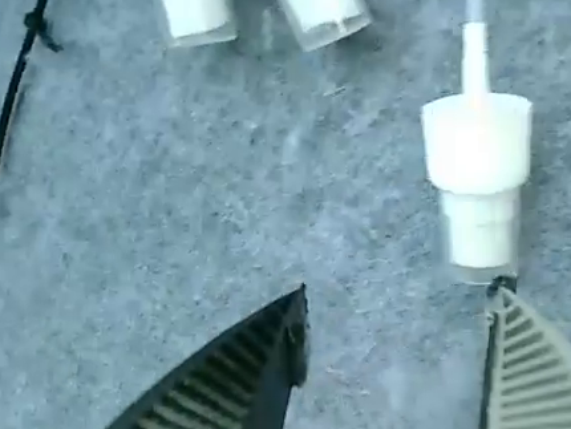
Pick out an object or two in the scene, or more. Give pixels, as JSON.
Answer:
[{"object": "black cable tie", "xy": [17, 75]}]

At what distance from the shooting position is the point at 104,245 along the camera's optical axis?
19.7 centimetres

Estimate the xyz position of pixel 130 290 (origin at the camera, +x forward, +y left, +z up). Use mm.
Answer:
(200, 50, -25)

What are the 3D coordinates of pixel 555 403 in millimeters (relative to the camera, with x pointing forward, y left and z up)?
(89, -41, -29)

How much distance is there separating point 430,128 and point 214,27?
0.181ft

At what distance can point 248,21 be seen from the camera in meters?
0.151

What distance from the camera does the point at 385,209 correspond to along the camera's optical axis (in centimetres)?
15.4

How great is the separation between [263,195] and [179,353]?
6.9 centimetres

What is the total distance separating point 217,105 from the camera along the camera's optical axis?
0.533 ft

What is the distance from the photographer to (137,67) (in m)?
0.168

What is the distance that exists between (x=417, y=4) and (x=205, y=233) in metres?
0.088

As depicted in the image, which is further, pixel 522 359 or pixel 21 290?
pixel 21 290

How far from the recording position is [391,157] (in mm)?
148

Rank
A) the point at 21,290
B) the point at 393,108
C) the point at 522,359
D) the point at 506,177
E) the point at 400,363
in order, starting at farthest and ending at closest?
the point at 21,290, the point at 400,363, the point at 393,108, the point at 506,177, the point at 522,359

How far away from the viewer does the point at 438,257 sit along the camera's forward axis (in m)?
0.153

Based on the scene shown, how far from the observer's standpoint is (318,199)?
161 millimetres

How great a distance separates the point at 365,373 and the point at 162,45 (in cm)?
10.8

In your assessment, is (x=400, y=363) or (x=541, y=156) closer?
(x=541, y=156)
